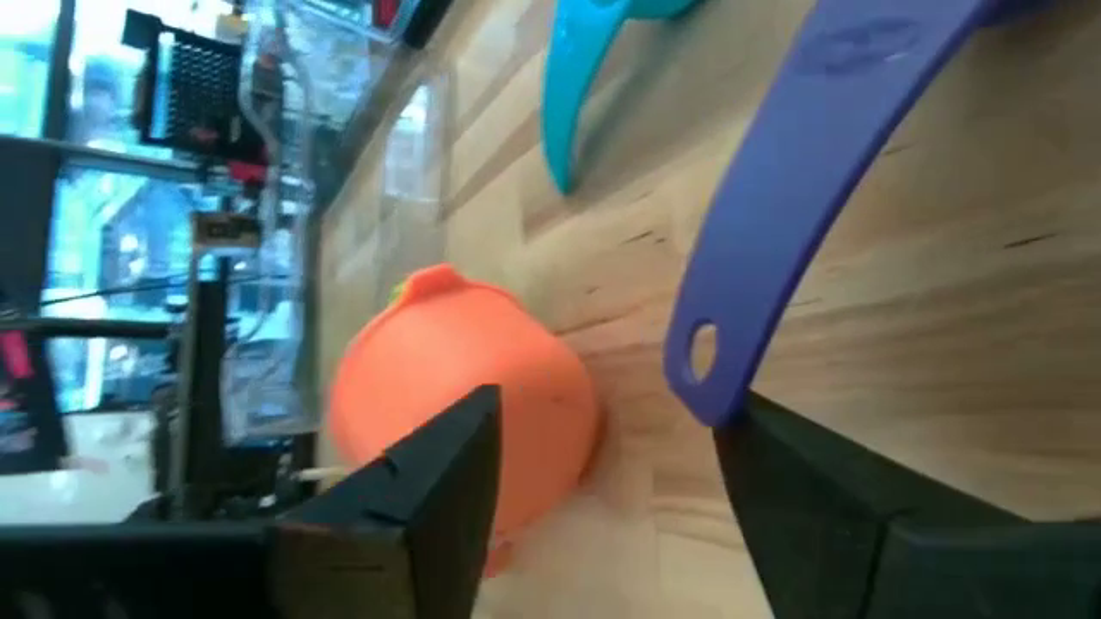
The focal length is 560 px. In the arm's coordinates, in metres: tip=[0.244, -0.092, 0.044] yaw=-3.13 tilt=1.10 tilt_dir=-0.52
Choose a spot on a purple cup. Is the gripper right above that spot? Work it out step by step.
Purple cup: pixel (826, 155)
Going straight down, the gripper lands at: (802, 399)
Gap right in the image ≈ 0.045 m
Gap up in the image ≈ 0.035 m
Image right, in the arm's axes = (cos(yaw), sin(yaw)) = (cos(-3.13), sin(-3.13)) = (-1.000, -0.012)
Image up, in the arm's axes = (-sin(yaw), cos(yaw)) = (0.012, -1.000)
Move = gap right × image right + gap up × image up = 0.045 × (-1.000, -0.012) + 0.035 × (0.012, -1.000) = (-0.045, -0.036) m
New position = tip + move = (0.244, -0.092) + (-0.045, -0.036) = (0.199, -0.128) m
Length of the move = √((-0.045)² + (-0.036)²) = 0.058 m
Lined up (within 0.02 m)? 0.058 ≥ 0.02, so no
